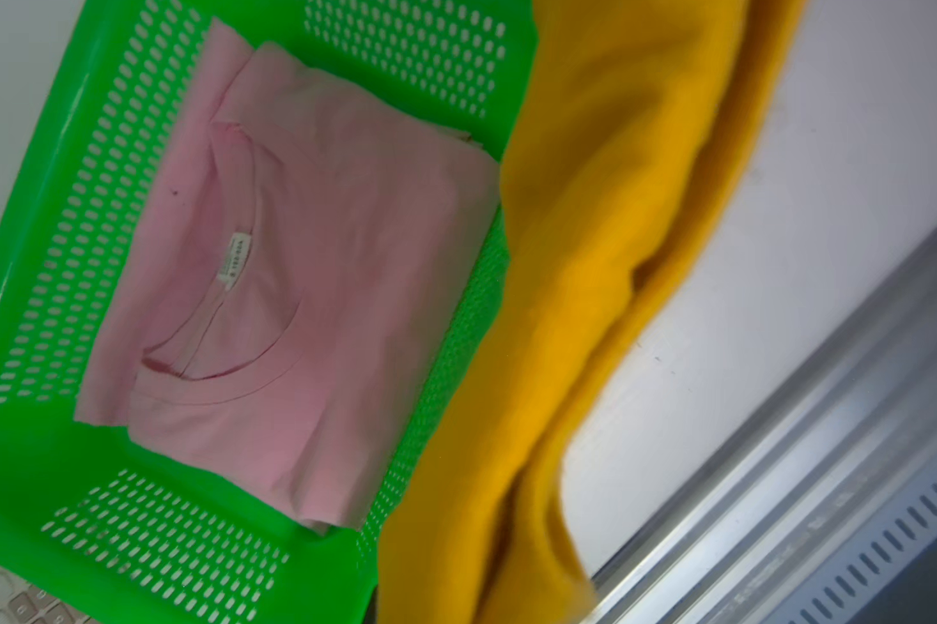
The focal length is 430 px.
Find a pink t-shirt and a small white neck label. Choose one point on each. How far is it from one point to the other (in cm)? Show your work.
Pink t-shirt: pixel (317, 215), depth ≈ 28.9 cm
Small white neck label: pixel (240, 242), depth ≈ 28.4 cm
Gap across the image ≈ 5.3 cm
Depth gap = 28.9 - 28.4 = 0.5 cm
Total distance = √(gap across the image² + depth gap²) = √(5.3² + 0.5²) = 5.3 cm
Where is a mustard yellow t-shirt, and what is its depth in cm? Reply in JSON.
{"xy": [658, 61], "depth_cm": 5.7}
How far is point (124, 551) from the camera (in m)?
0.254
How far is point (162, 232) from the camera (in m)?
0.282
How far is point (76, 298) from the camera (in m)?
0.261
